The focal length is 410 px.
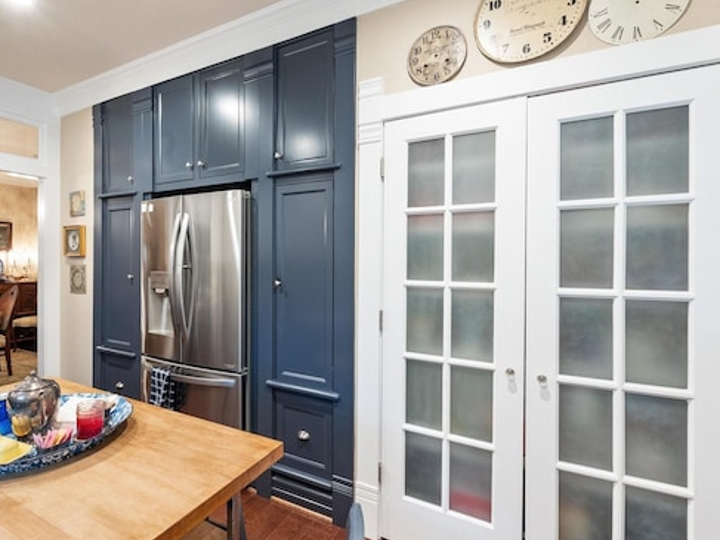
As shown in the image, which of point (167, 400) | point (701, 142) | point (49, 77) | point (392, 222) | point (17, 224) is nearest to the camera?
point (701, 142)

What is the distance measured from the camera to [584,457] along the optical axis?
1.70 meters

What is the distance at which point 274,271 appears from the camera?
2.29 meters

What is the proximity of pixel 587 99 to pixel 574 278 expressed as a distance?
0.69m

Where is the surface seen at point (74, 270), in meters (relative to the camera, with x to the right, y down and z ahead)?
(-2.40, 0.00, 3.16)

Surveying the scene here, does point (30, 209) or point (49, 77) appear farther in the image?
point (30, 209)

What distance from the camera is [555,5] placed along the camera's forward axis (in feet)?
5.55

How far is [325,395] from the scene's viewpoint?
2130mm

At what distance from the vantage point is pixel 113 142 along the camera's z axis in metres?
2.91

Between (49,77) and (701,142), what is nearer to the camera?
(701,142)

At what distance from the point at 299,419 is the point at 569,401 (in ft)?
4.30

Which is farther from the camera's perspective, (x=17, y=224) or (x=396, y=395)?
(x=17, y=224)

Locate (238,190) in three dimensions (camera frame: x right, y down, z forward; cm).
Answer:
(-73, -48, 236)

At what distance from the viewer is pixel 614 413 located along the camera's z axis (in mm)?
1657

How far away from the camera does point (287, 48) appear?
2.23 metres

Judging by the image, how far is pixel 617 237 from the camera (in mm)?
1641

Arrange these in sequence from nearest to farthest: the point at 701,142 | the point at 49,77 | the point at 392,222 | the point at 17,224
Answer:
the point at 701,142, the point at 392,222, the point at 49,77, the point at 17,224

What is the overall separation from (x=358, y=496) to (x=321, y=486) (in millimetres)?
221

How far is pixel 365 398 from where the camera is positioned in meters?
2.05

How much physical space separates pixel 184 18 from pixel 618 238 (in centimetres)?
251

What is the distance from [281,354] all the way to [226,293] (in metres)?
0.48

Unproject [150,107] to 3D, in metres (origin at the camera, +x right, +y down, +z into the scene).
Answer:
(-1.49, -1.15, 2.71)

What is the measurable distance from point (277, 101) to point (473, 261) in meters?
1.39
